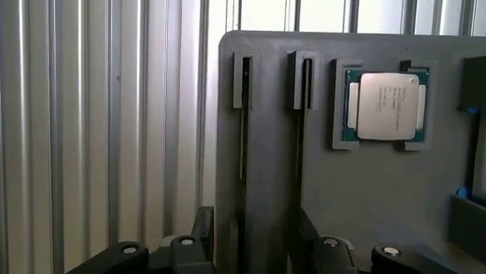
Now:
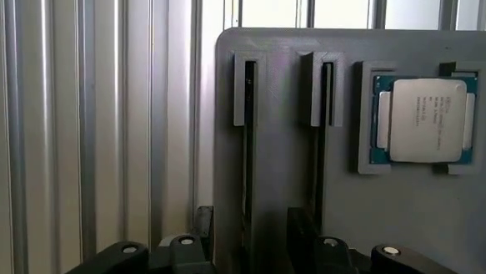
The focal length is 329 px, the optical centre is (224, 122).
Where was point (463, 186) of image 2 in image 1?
[419, 161]
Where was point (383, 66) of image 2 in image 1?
[353, 62]
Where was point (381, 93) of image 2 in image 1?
[351, 84]
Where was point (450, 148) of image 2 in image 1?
[406, 128]
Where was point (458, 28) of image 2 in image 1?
[416, 33]
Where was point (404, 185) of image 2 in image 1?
[371, 159]
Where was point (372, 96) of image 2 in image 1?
[344, 86]
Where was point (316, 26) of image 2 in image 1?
[301, 29]
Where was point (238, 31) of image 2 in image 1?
[238, 33]
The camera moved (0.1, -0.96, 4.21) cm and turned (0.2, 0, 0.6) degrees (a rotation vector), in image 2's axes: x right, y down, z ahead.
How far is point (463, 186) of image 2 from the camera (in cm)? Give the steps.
In image 1: (419, 161)
Lens distortion: small
Without the rotation = (419, 161) rotated by (-0.2, 0, -0.6) degrees = (419, 160)
Parallax in x = 419 - 463 = -44 px
Pixels from centre = 419 - 224 = 195 px
Depth = (focal length × move right - pixels from centre × move ahead) / parallax = (329 × 0.1 - 195 × 4.21) / (-44) = (32.9 - 820.95) / (-44) = -788.05 / (-44) = 17.9 cm
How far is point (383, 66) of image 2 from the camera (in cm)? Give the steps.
In image 1: (353, 62)
Lens distortion: small
Without the rotation = (353, 62) rotated by (-0.2, 0, -0.6) degrees = (352, 62)
Parallax in x = 352 - 383 = -31 px
Pixels from centre = 352 - 224 = 128 px
Depth = (focal length × move right - pixels from centre × move ahead) / parallax = (329 × 0.1 - 128 × 4.21) / (-31) = (32.9 - 538.88) / (-31) = -505.98 / (-31) = 16.3 cm
